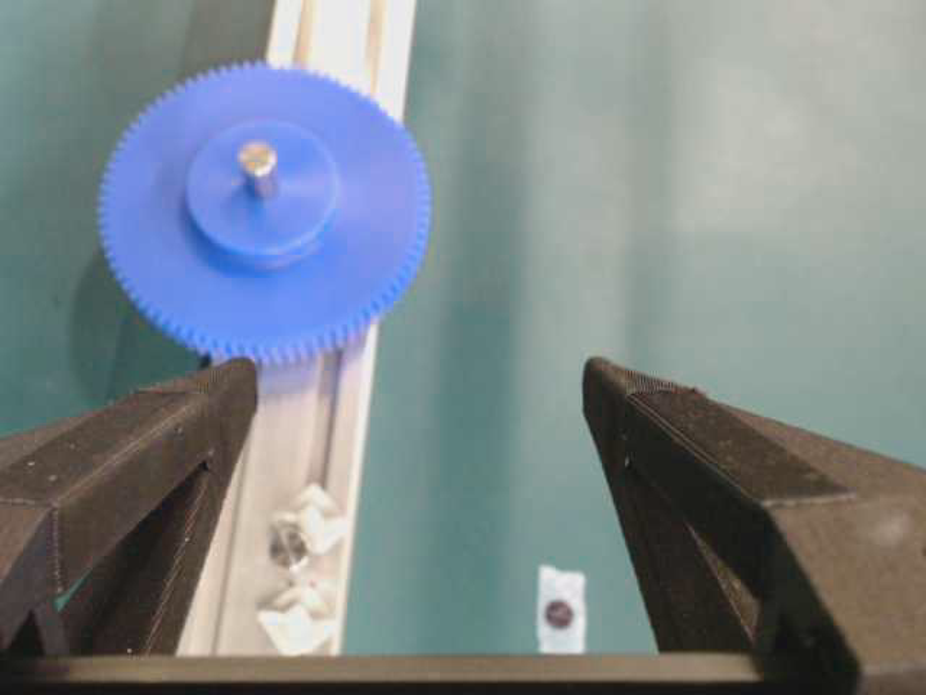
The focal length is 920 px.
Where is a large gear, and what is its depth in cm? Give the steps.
Pixel: (271, 278)
Edge pixels: (100, 194), (427, 234)
Apparent size = sqrt((427 - 100)^2 + (234 - 194)^2) = 329 px
Actual size ≈ 12.5 cm
Depth = focal length * actual size / apparent size = 920 * 12.5 / 329 = 35.0 cm
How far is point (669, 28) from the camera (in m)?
0.450
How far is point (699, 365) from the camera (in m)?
0.405
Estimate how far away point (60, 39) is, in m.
0.426
